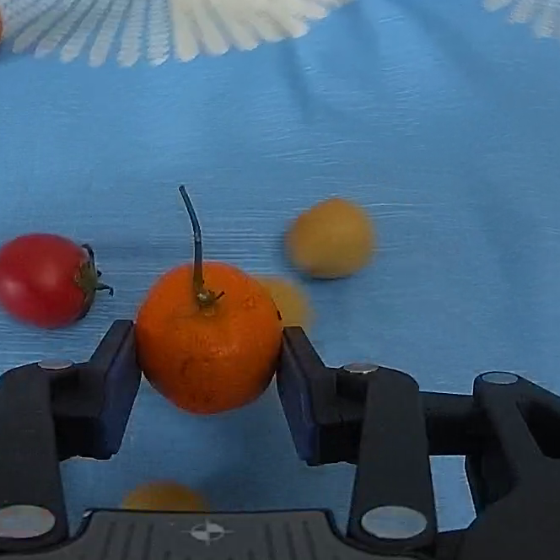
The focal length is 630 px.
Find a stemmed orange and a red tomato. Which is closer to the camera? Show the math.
Stemmed orange: pixel (209, 339), depth ≈ 11.7 cm
Red tomato: pixel (39, 278), depth ≈ 18.3 cm
Compare the depths: 11.7 < 18.3
Closer: stemmed orange
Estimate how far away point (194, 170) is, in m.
0.236
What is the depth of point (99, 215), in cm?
22.2
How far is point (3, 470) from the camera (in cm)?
6.7
